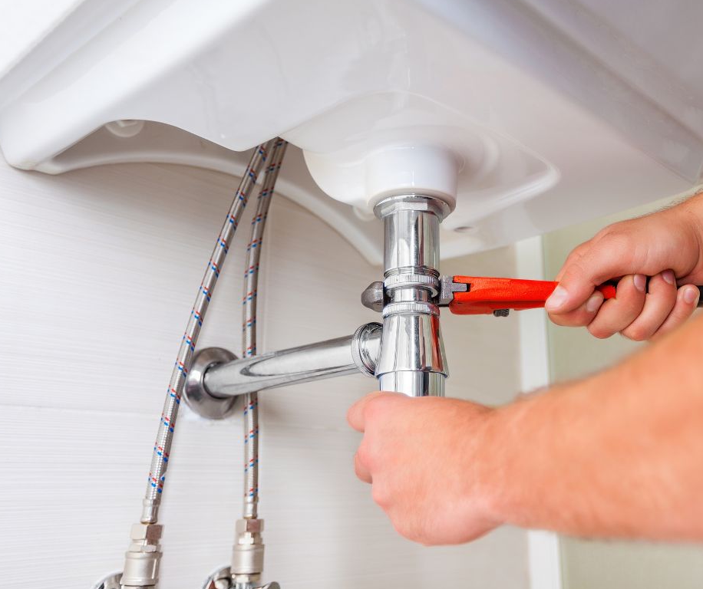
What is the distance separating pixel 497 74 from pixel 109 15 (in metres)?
0.21

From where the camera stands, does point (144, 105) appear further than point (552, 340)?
No

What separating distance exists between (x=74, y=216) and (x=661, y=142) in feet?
1.41

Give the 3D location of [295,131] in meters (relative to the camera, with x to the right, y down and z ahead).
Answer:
(-0.03, -0.10, 0.40)

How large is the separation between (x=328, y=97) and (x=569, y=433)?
0.22 metres

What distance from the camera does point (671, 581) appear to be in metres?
0.73

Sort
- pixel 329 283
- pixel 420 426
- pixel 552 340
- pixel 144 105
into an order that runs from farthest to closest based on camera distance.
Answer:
1. pixel 552 340
2. pixel 329 283
3. pixel 144 105
4. pixel 420 426

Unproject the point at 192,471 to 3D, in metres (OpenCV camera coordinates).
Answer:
(-0.13, 0.15, 0.54)

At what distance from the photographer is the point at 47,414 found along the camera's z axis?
1.55 feet

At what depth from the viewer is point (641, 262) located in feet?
1.41

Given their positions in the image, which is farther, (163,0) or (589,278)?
(589,278)

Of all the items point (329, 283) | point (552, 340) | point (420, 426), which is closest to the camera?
point (420, 426)

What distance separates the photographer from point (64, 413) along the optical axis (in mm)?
479

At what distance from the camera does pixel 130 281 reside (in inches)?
20.9

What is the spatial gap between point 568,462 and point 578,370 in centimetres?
67

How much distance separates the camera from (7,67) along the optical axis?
40 cm

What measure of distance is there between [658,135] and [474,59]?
0.16 m

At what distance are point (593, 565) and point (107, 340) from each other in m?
0.64

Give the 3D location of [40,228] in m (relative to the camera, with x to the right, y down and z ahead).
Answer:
(-0.24, -0.05, 0.49)

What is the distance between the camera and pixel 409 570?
0.69 m

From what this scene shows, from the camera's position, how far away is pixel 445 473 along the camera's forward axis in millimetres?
261

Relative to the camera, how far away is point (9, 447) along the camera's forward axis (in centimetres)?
45

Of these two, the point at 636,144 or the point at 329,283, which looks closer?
the point at 636,144
